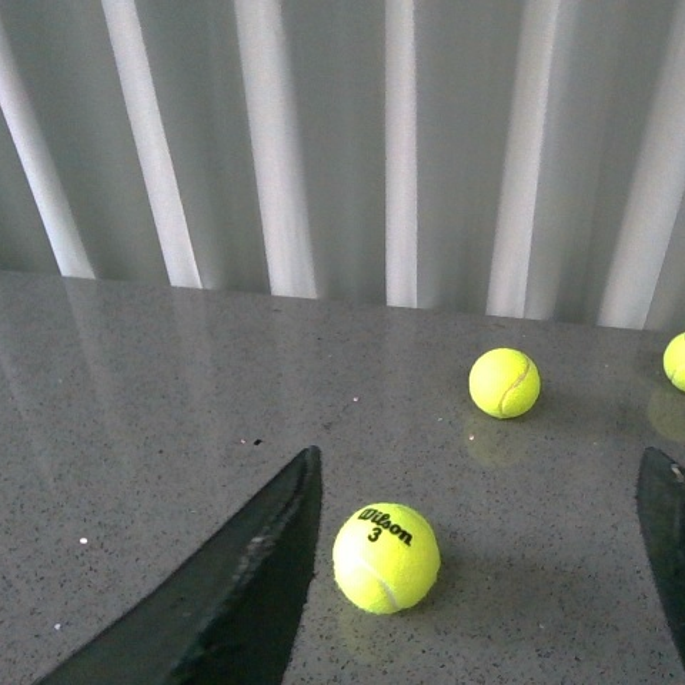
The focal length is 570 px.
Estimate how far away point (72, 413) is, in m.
0.532
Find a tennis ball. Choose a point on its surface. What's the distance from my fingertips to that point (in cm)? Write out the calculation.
Where the fingertips would meet: at (471, 471), depth ≈ 10.2 cm
Tennis ball: at (386, 548), depth ≈ 34.4 cm
Ahead = object depth − fingertip depth = 34.4 − 10.2 = 24.2 cm
Right of the fingertips ≈ -3.1 cm
Down from the fingertips ≈ 9.8 cm
Straight-line distance = √(ahead² + right² + down²) = √(24.2² + (-3.1)² + 9.8²) = 26.3 cm
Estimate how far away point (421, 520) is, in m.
0.372
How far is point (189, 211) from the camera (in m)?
0.713
